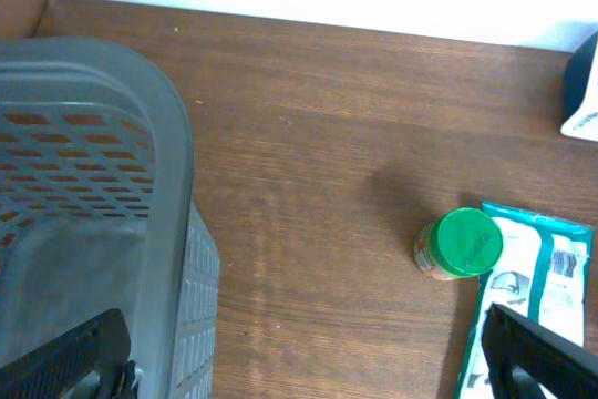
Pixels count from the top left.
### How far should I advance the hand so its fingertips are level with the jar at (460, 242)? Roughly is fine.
230 millimeters

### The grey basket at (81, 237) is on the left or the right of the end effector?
left

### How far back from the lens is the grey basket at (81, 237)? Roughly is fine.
414 millimeters

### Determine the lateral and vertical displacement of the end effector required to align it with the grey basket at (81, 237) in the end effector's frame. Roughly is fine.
left: 263 millimeters; down: 149 millimeters

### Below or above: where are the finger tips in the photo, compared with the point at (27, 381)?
above

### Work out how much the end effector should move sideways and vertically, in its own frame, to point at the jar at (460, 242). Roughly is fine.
right: 151 millimeters; down: 121 millimeters

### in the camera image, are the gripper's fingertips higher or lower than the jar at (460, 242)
lower

